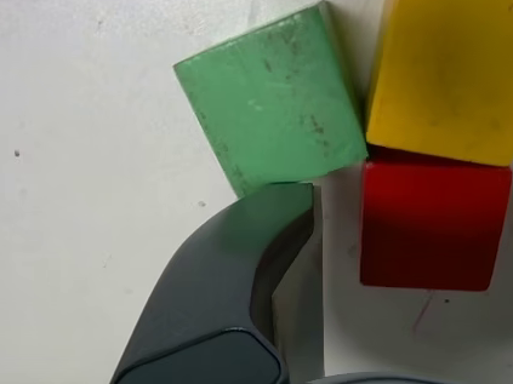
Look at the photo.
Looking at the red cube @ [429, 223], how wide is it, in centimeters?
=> 4.0 centimeters
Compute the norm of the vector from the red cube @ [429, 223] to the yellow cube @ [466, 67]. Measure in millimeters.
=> 43 millimeters
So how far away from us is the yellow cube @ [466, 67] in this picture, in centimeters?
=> 11.7 centimeters
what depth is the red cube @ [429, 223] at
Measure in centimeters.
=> 13.6 centimeters
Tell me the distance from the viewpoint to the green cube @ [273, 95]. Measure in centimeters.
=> 12.3 centimeters
